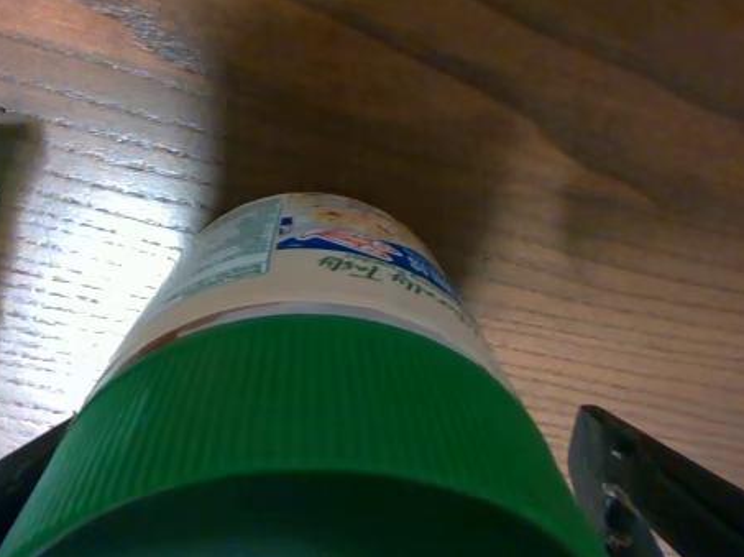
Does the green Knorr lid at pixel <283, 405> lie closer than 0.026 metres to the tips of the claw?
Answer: no
